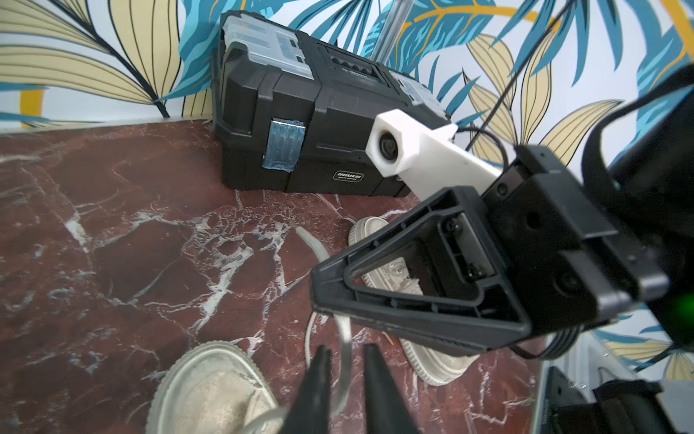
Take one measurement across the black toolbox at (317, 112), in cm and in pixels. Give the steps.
Actual span ≈ 25.2 cm
Edge pixels: (286, 191), (343, 50)
Span in the image = sqrt((343 - 286)^2 + (191 - 50)^2) = 152 px
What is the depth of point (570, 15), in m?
0.44
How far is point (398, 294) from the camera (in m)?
0.10
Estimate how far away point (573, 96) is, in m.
0.47
